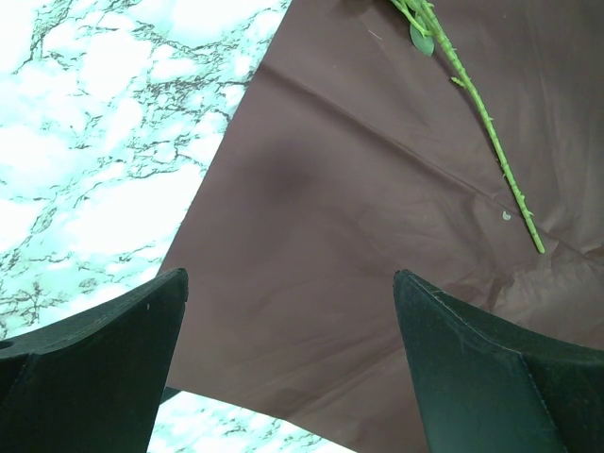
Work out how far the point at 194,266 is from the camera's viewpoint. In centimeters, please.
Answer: 31.3
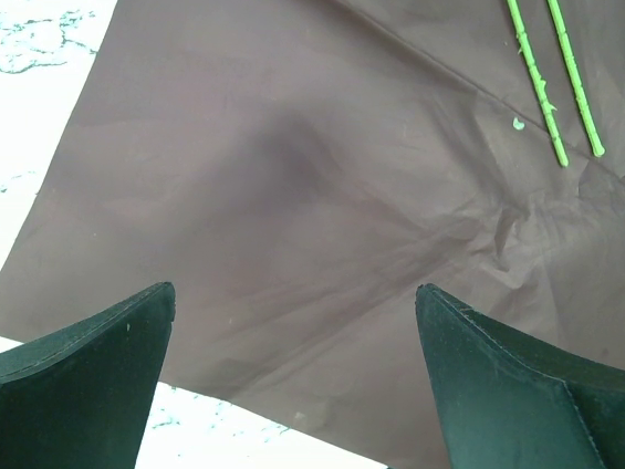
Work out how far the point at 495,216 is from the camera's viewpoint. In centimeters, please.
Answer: 31.1
